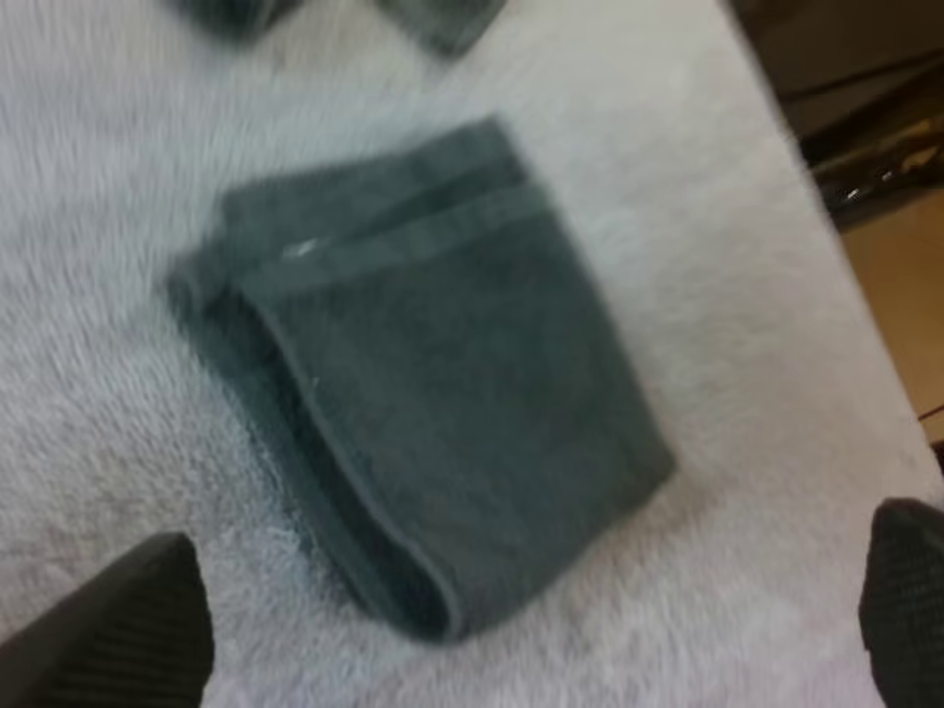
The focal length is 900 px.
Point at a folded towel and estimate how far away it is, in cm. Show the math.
Position in the image: (443, 413)
Edge pixels: (311, 171), (557, 574)
Apparent size = sqrt((557 - 311)^2 + (574 - 171)^2) = 472 px
Actual size: about 16.0 cm
Depth = focal length * actual size / apparent size = 900 * 16.0 / 472 = 30.5 cm
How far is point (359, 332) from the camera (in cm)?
28.9
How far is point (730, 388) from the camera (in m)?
0.409
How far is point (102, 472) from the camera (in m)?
0.229
